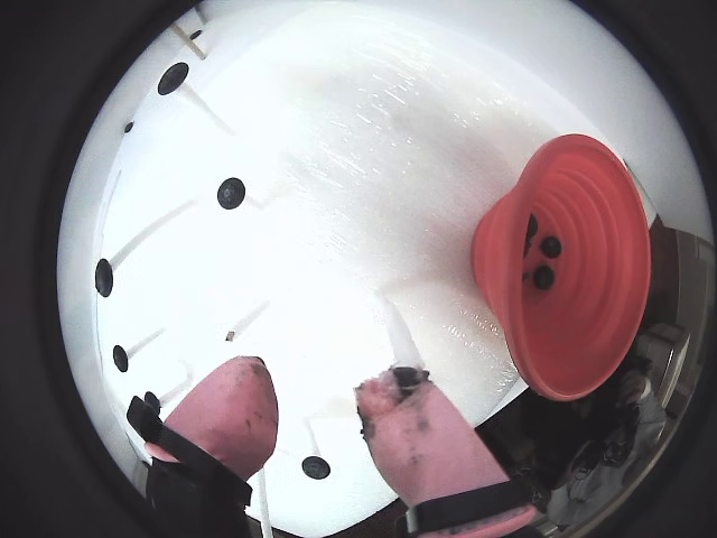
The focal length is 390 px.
the spot at [182, 207] depth from viewpoint ... 15.7 centimetres
the spot at [303, 295] depth from viewpoint ... 15.9 centimetres
the spot at [281, 224] depth from viewpoint ... 15.9 centimetres
the spot at [340, 260] depth from viewpoint ... 16.1 centimetres
the spot at [463, 239] depth from viewpoint ... 16.3 centimetres
the spot at [212, 248] depth from viewpoint ... 15.8 centimetres
the spot at [178, 251] depth ... 15.7 centimetres
dist the spot at [212, 248] to the spot at [281, 224] ... 3.0 centimetres
